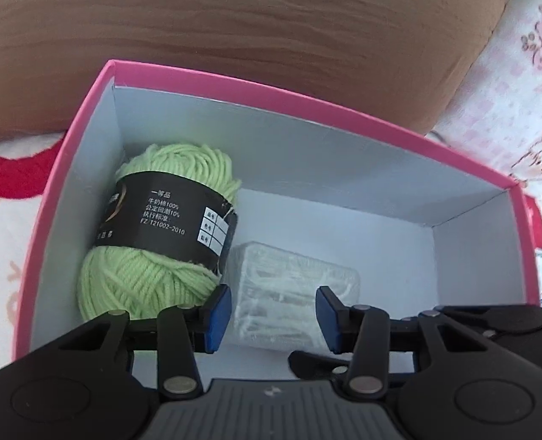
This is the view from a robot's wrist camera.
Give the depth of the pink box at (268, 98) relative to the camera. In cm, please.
I'd estimate 14.9cm.
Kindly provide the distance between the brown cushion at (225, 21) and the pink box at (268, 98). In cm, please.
Around 6.0cm, point to point.
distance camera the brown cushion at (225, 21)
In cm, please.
Its depth is about 15.5cm.
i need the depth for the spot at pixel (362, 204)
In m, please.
Estimated at 0.250m.
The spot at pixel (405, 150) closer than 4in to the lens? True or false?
False
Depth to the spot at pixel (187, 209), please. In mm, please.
Around 149mm.
